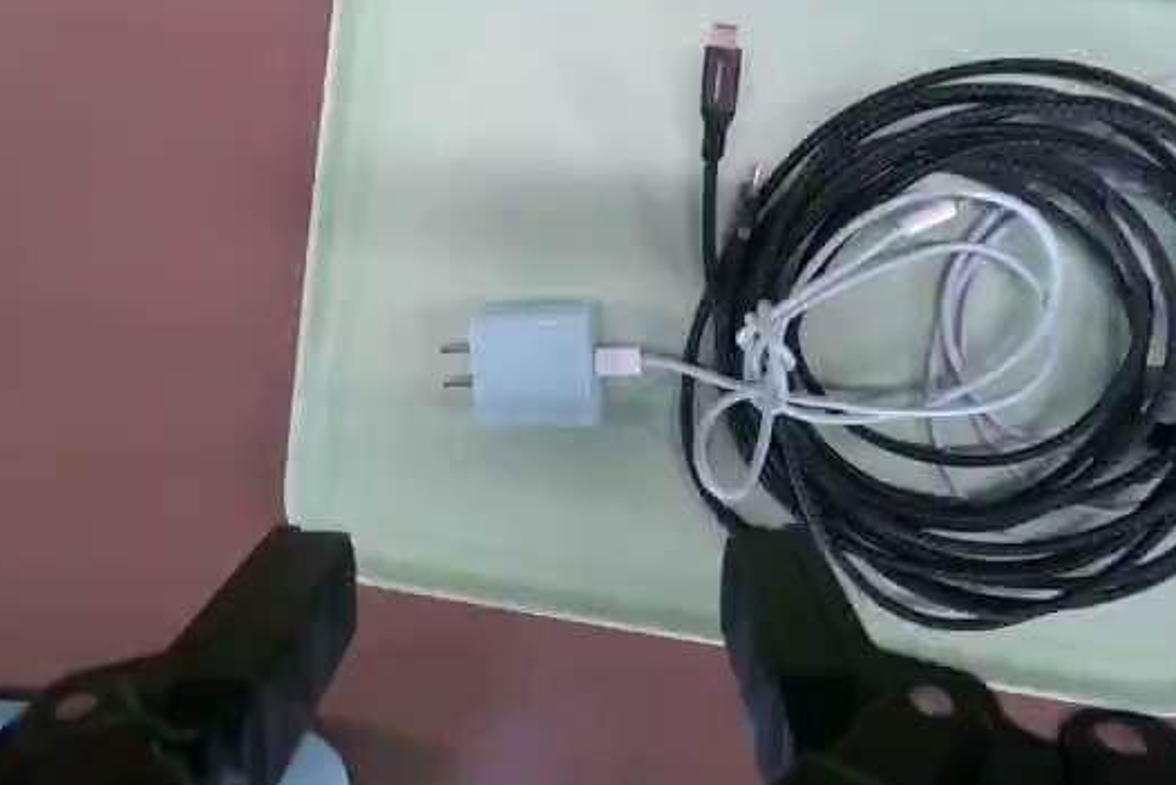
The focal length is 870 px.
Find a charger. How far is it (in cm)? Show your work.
Pixel: (533, 365)
Endpoints: (468, 364), (595, 364)
Size in pixels = 595 - 468 = 127 px
True size ≈ 4.7 cm
Distance = focal length · true size / size in pixels = 870 · 4.7 / 127 = 32.2 cm
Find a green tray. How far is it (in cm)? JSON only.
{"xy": [479, 63], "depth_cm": 31.4}
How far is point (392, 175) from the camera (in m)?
0.32
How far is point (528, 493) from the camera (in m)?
0.34
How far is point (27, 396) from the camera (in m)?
0.34
